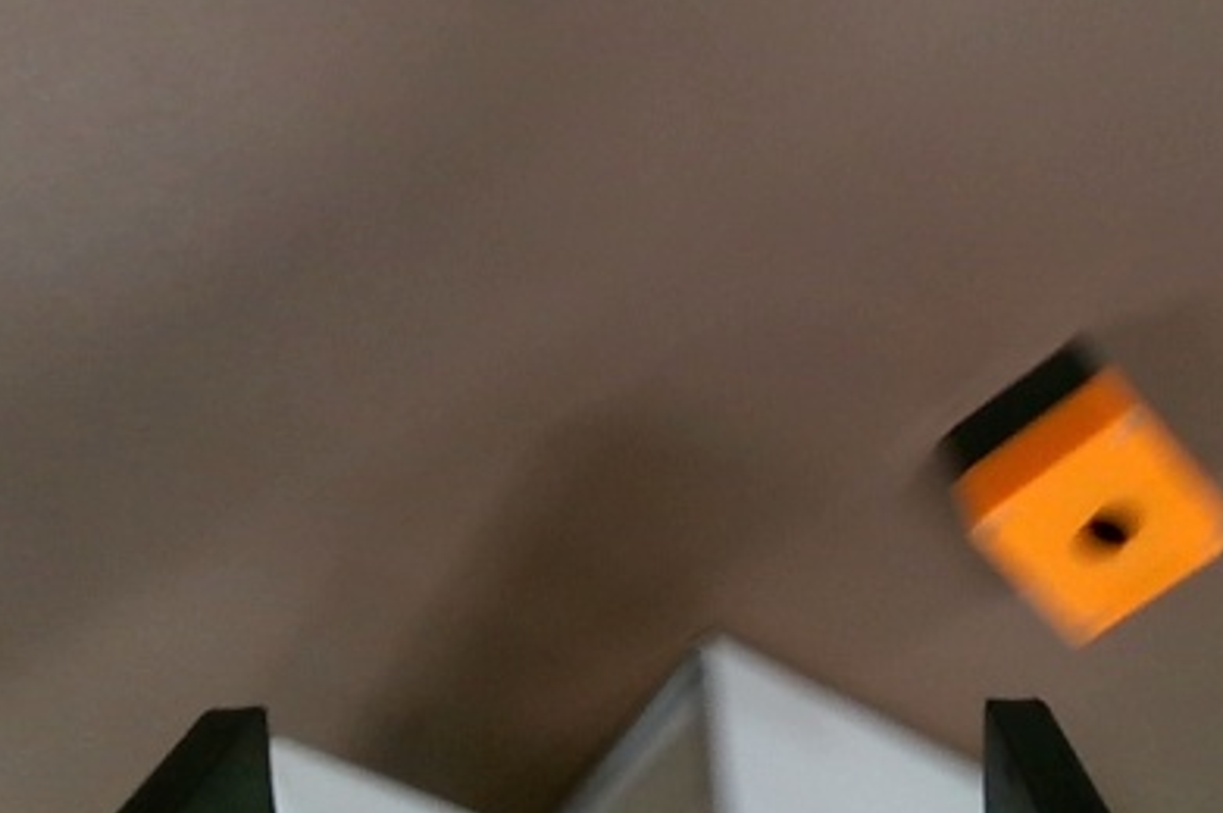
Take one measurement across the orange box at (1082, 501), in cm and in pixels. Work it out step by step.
Actual span ≈ 10.0 cm
Endpoints: (994, 398), (1161, 593)
Span in the image = sqrt((1161 - 994)^2 + (593 - 398)^2) = 257 px
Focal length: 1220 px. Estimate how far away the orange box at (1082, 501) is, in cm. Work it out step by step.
Distance = focal length * actual span / span in the image = 1220 * 10.0 / 257 = 47.5 cm
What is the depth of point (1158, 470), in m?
0.458
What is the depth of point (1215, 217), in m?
0.484
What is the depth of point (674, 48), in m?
0.448
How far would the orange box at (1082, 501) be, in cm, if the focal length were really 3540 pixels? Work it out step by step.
Distance = focal length * actual span / span in the image = 3540 * 10.0 / 257 = 137.7 cm
